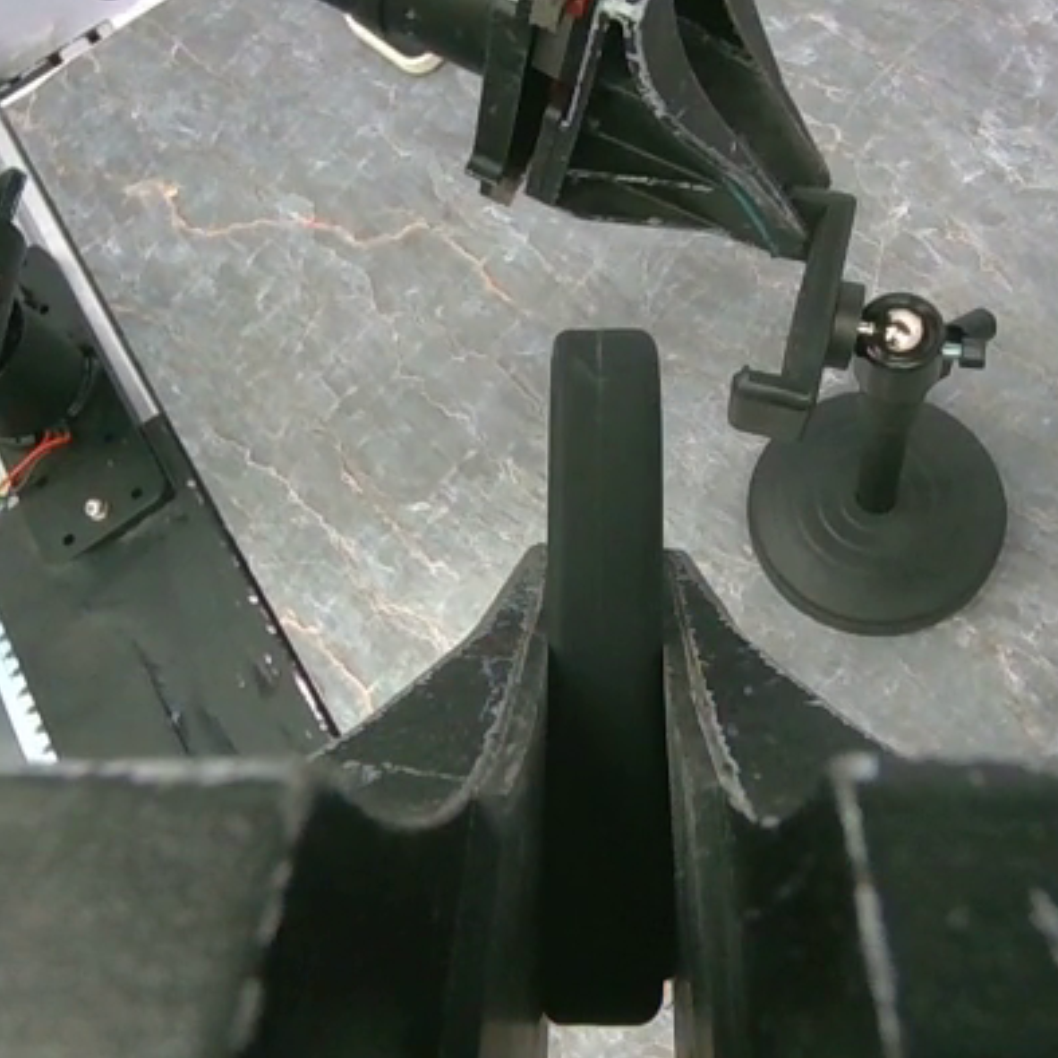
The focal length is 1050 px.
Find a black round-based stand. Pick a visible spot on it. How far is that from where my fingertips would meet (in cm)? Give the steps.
Where the fingertips would meet: at (612, 570), depth ≈ 14.9 cm
Black round-based stand: at (879, 514), depth ≈ 45.5 cm
Forward = object depth - fingertip depth = 45.5 - 14.9 = 30.6 cm
Right of the fingertips ≈ 11.1 cm
Down from the fingertips ≈ 1.8 cm
Straight-line distance = sqrt(forward^2 + right^2 + down^2) = sqrt(30.6^2 + 11.1^2 + 1.8^2) = 32.6 cm
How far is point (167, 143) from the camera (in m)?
0.636
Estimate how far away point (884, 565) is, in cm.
44.8
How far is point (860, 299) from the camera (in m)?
0.314
